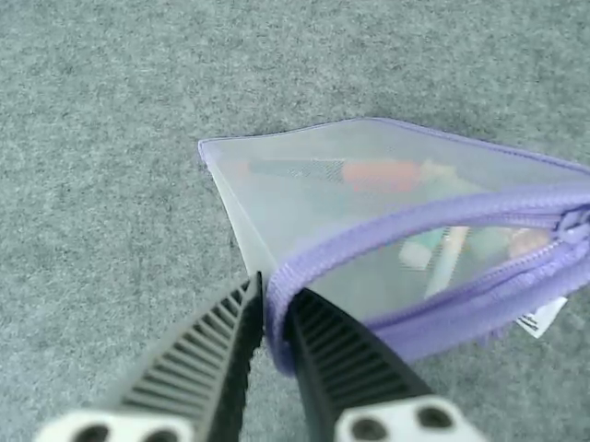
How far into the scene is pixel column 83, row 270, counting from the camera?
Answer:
29 cm
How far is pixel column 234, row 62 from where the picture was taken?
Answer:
32 cm
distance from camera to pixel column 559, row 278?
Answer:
13 cm
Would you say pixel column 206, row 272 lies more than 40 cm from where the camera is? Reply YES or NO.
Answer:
NO
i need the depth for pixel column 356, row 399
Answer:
8 cm
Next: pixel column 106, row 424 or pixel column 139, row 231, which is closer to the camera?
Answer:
Pixel column 106, row 424
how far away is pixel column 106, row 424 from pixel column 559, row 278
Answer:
13 cm
